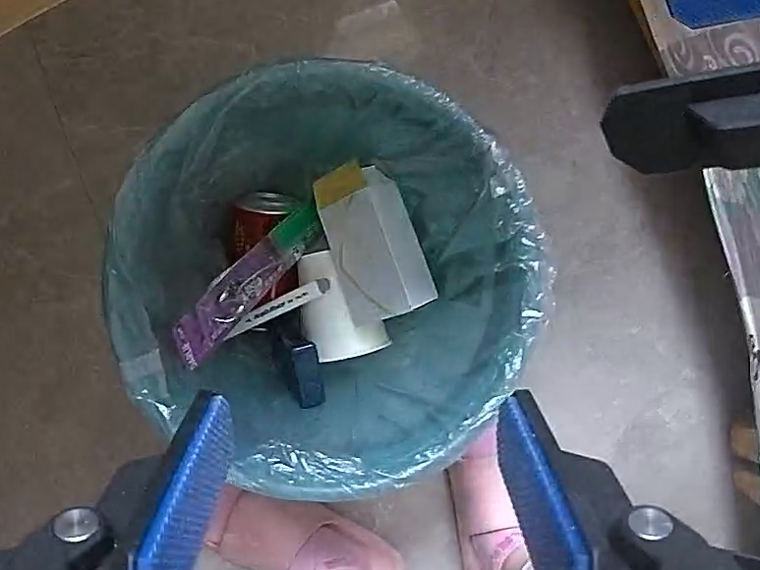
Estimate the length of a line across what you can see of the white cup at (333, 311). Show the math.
Physical size ≈ 9.1 cm
Edge pixels: (302, 256), (359, 356)
Apparent size = √((359 - 302)² + (356 - 256)²) = 115 px
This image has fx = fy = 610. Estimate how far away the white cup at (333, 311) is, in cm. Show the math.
Distance = focal length · physical size / apparent size = 610 · 9.1 / 115 = 48.3 cm
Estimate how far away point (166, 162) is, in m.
0.305
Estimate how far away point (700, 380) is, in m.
0.670
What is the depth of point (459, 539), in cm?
59.8
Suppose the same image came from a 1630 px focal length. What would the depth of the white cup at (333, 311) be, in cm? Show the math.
Distance = focal length · physical size / apparent size = 1630 · 9.1 / 115 = 129.0 cm
